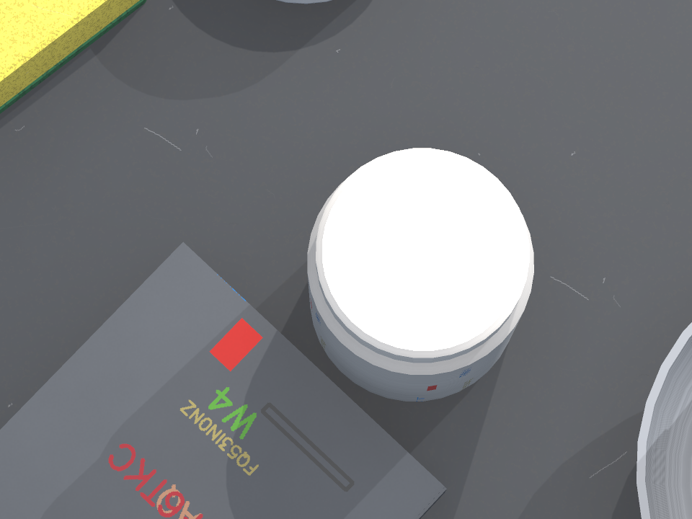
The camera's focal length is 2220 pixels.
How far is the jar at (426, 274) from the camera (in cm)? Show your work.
Real size ≈ 7.4 cm
Opposite edges: (308, 274), (533, 274)
Apparent size = 533 − 308 = 225 px
Distance from the camera = focal length × real size / apparent size = 2220 × 7.4 / 225 = 73.0 cm
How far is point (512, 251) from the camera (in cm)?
71.4
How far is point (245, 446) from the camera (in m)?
0.780
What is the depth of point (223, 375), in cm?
78.5
